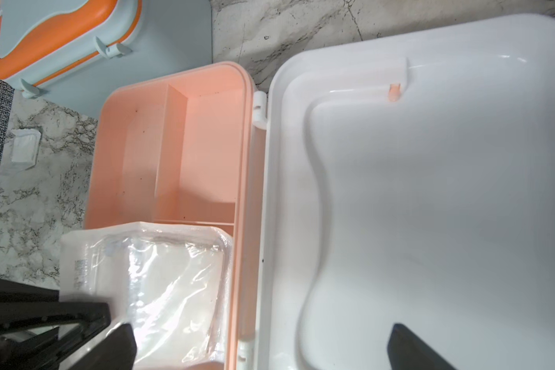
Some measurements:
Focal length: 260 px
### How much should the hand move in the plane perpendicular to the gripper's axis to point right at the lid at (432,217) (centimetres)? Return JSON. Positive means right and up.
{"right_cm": 10.2, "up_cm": 0.5}

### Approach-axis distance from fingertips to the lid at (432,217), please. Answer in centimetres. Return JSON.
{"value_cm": 7.4}

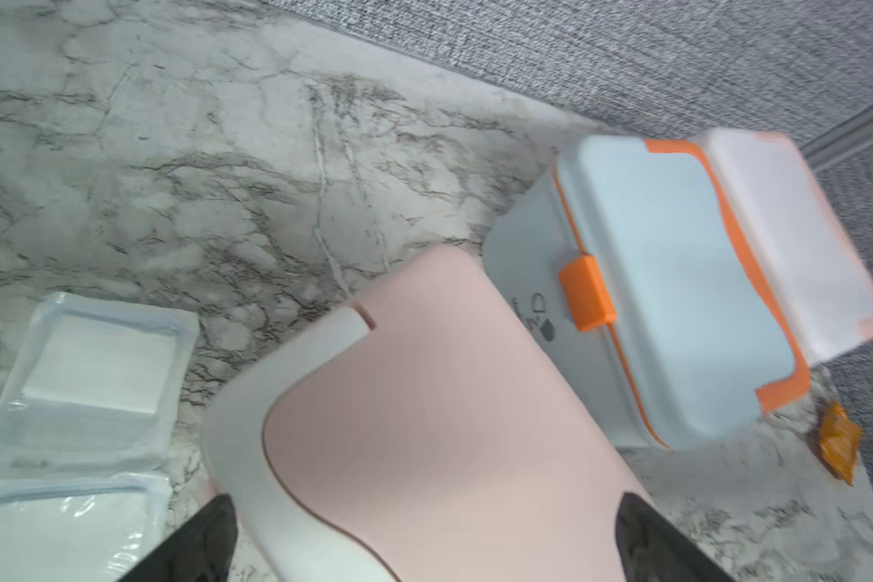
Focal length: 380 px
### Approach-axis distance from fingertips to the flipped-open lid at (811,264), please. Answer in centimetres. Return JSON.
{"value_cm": 24.2}

